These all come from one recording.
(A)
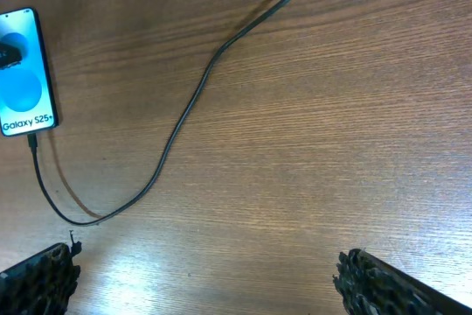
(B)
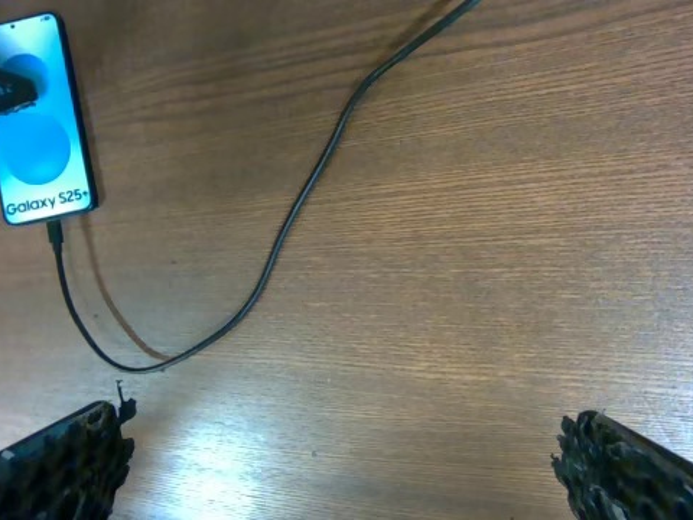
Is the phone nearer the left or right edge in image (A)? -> left
